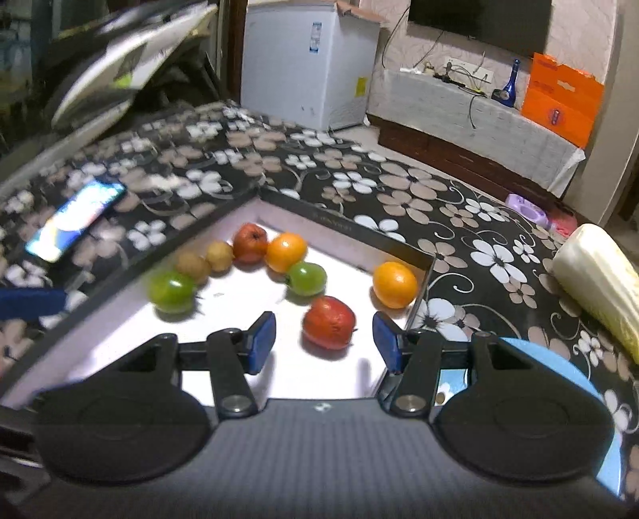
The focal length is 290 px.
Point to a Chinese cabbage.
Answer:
(595, 280)

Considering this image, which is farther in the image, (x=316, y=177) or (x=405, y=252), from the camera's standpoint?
(x=316, y=177)

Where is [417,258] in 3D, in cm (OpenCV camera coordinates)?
(7.4, 1.0, 22.8)

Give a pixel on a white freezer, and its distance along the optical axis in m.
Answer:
(308, 64), 1.583 m

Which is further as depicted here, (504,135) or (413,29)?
(413,29)

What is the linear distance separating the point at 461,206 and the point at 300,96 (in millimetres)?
1670

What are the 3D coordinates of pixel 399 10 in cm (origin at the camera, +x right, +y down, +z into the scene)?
(54.0, -168.2, 157.5)

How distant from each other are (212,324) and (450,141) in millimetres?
1681

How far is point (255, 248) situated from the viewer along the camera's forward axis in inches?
9.09

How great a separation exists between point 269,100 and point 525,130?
5.432 ft

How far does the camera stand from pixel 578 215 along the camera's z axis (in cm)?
144.9

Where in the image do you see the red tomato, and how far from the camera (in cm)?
(328, 322), 17.8 cm

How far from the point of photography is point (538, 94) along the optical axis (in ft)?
3.540

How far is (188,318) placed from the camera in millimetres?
196

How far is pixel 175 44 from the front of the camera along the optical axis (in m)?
0.831

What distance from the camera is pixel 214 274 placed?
231mm

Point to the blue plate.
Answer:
[559,371]

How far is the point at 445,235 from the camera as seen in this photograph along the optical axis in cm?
32.2

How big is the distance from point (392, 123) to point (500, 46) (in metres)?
0.933

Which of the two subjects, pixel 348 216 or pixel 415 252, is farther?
pixel 348 216

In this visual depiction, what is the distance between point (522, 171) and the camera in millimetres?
1313
